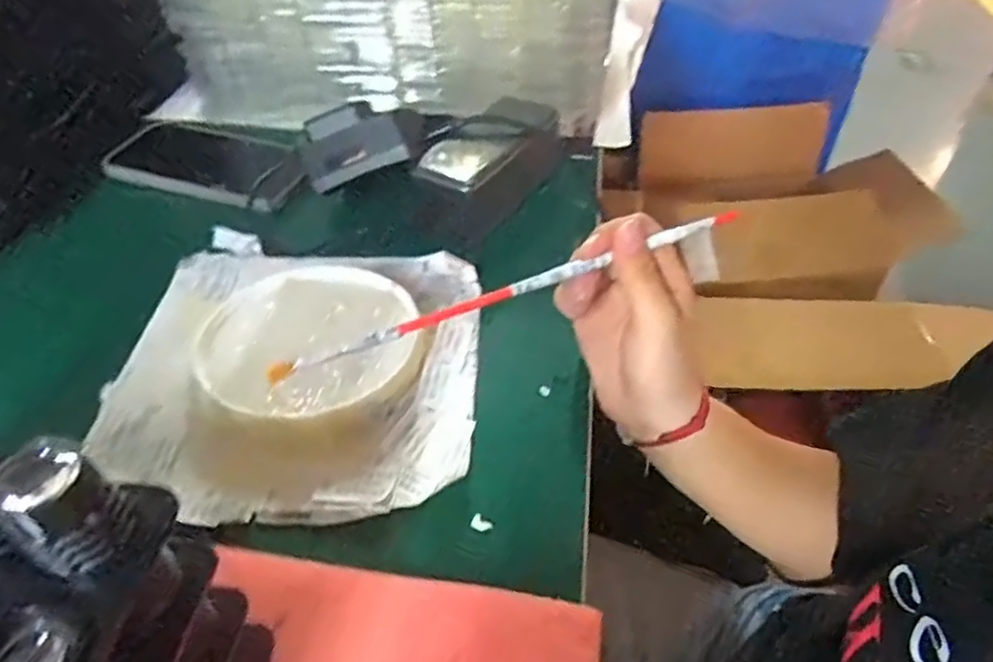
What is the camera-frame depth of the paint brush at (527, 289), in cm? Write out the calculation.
Edges: (266, 378), (735, 215)
Real size parallel to the image plane: about 24.6 cm
Size in the image = sqrt((735 - 266)^2 + (378 - 215)^2) = 497 px
Focal length: about 660 px
Depth = focal length * real size / size in the image = 660 * 24.6 / 497 = 32.7 cm
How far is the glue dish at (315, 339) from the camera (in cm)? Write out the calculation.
Edges: (194, 382), (415, 303)
Real size parallel to the image plane: about 13.3 cm
Size in the image = sqrt((415 - 194)^2 + (382 - 303)^2) = 235 px
Depth = focal length * real size / size in the image = 660 * 13.3 / 235 = 37.4 cm
